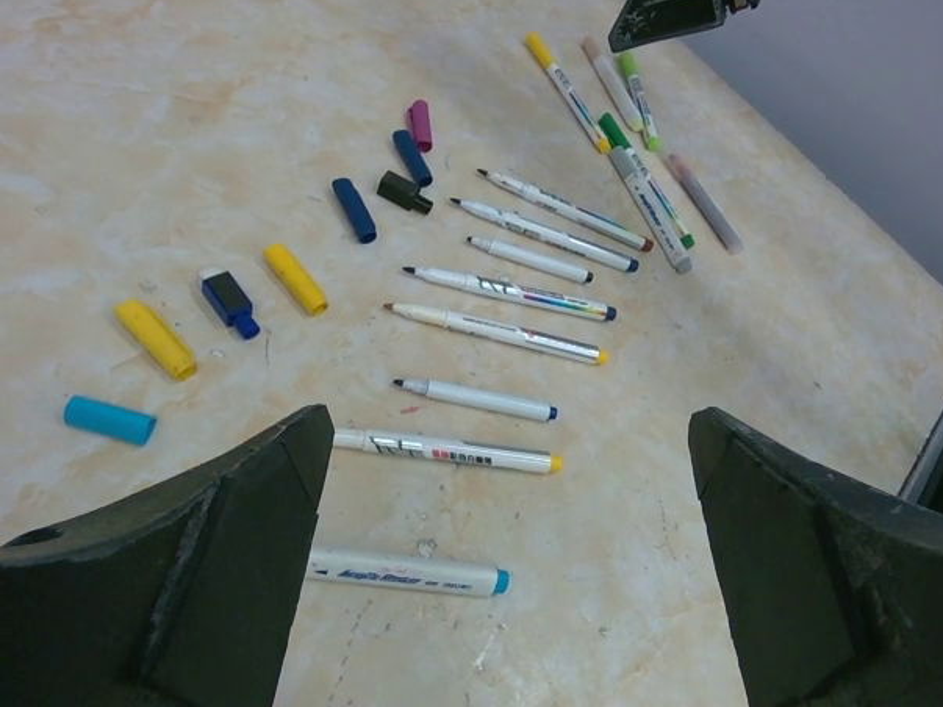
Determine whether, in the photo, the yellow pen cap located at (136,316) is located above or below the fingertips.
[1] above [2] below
[1] above
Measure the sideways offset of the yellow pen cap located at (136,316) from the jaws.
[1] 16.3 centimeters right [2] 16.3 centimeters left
[2] 16.3 centimeters left
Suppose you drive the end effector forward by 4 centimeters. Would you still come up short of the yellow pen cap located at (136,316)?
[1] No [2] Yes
[2] Yes
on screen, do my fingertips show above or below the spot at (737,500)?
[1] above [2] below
[1] above
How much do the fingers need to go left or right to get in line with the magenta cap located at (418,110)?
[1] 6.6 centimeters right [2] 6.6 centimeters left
[2] 6.6 centimeters left
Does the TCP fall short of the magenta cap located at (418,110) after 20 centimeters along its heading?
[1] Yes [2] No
[1] Yes
